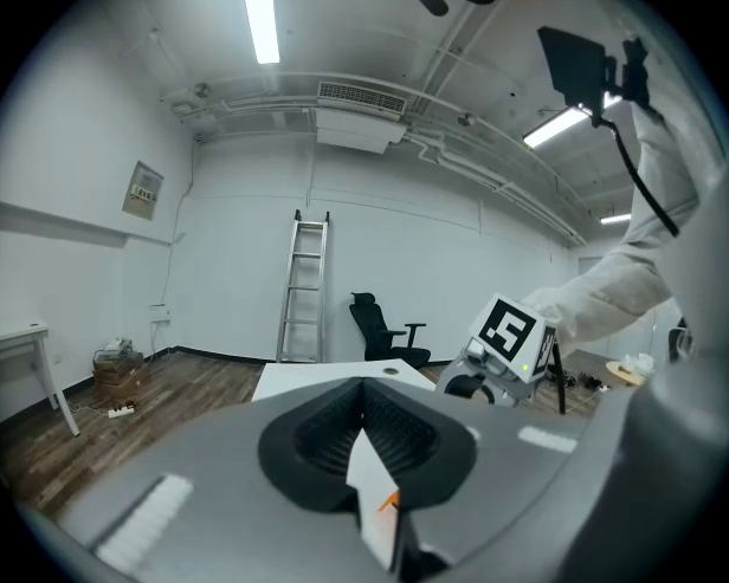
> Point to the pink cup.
I can't see the pink cup here.
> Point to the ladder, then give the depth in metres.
(302, 287), 1.67 meters
